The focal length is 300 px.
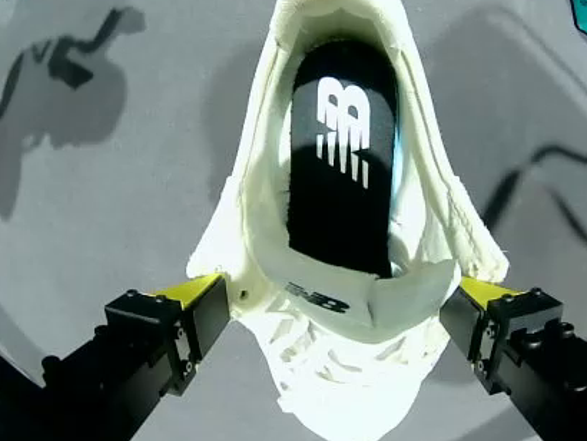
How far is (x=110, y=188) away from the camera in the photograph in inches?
8.63

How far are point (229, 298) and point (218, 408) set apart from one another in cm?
20.0

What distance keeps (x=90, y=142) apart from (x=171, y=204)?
10.0 cm

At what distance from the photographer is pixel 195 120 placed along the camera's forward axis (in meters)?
0.202

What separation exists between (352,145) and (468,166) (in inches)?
3.94

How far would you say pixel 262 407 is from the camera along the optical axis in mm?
237

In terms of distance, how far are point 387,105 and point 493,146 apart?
0.343ft

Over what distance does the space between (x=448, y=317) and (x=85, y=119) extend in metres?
0.294

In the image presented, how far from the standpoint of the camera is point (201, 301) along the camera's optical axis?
0.094 m

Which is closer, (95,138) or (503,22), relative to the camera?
(503,22)

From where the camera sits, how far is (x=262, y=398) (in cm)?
23.5

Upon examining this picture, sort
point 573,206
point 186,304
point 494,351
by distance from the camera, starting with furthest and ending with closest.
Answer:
1. point 573,206
2. point 186,304
3. point 494,351

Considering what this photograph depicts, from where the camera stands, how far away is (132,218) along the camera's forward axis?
0.724ft

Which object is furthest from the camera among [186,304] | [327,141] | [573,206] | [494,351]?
[573,206]

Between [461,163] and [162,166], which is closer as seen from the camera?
[461,163]

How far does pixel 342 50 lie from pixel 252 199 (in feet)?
0.297

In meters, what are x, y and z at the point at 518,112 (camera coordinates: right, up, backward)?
(0.172, 0.078, -0.174)

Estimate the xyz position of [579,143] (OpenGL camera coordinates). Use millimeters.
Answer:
(247, 55, -170)

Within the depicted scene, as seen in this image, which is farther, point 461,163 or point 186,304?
point 461,163

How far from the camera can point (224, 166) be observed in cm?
20.6

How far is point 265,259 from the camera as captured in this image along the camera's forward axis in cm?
12.4

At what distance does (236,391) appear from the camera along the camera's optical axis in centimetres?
23.7

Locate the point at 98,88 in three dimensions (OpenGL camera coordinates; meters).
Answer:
(-0.177, 0.104, -0.207)
